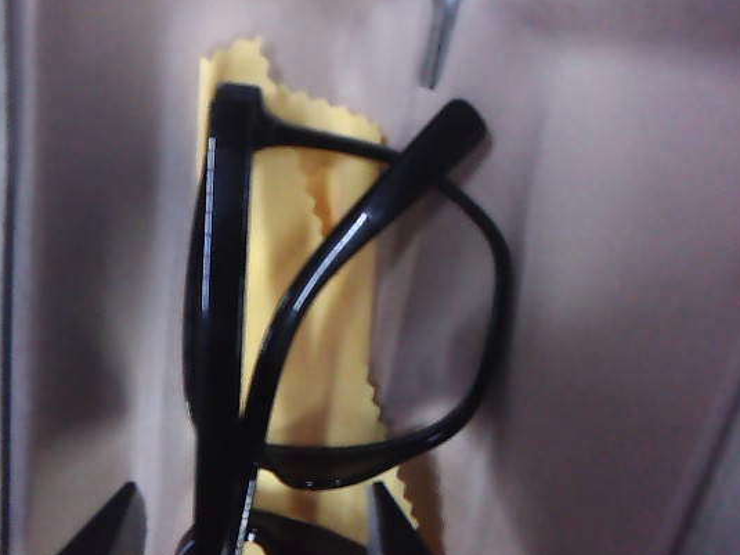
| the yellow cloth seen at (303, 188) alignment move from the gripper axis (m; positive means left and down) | -0.007, -0.033 |
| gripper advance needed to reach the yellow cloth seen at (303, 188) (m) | 0.033 |
